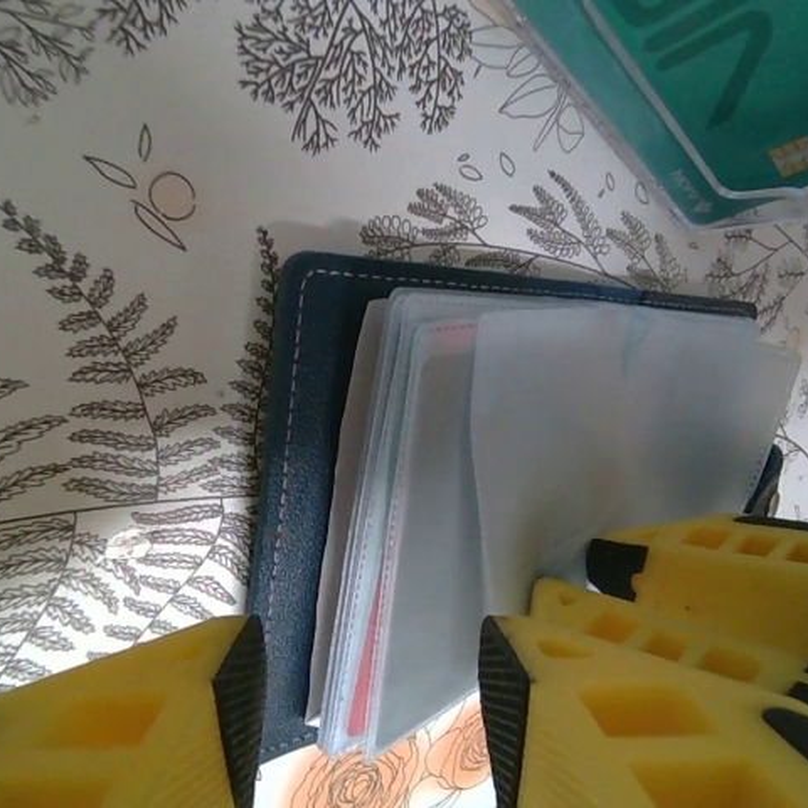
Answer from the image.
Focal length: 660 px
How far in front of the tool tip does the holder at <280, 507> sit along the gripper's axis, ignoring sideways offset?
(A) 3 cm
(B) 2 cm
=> A
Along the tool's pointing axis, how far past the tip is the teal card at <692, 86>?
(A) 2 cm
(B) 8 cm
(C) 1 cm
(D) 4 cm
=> B
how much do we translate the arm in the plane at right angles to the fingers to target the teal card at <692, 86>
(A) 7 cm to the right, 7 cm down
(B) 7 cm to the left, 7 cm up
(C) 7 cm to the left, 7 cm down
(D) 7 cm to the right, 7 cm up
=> D
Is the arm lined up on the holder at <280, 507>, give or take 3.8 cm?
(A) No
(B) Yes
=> B
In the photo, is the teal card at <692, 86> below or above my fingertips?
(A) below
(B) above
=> B
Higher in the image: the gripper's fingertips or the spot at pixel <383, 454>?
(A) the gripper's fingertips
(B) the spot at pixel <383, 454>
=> B
